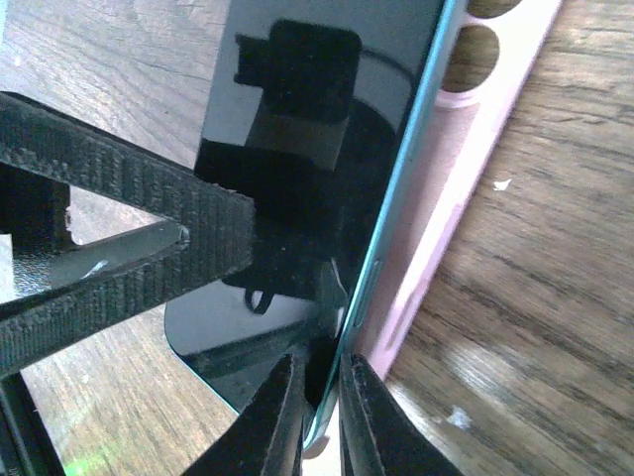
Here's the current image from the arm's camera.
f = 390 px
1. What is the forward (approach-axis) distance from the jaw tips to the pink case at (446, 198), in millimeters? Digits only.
16
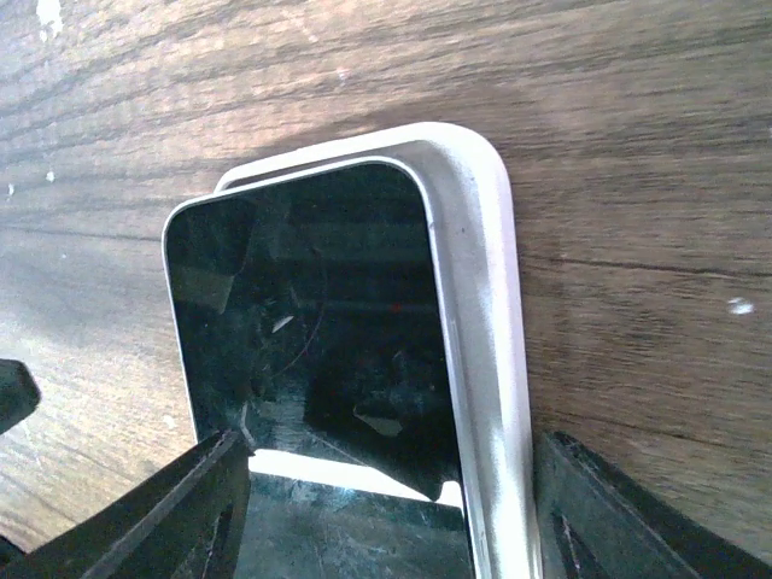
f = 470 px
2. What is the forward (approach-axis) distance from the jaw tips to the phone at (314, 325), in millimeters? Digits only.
14
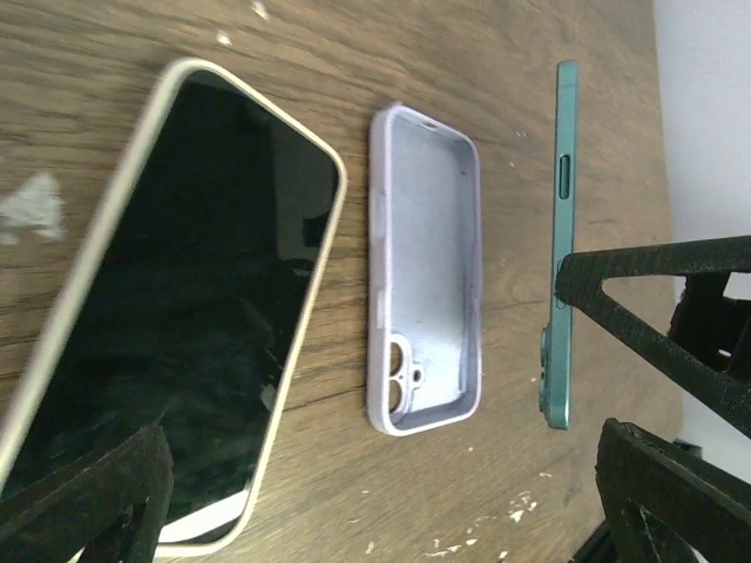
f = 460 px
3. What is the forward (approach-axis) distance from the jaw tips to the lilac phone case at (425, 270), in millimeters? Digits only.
148
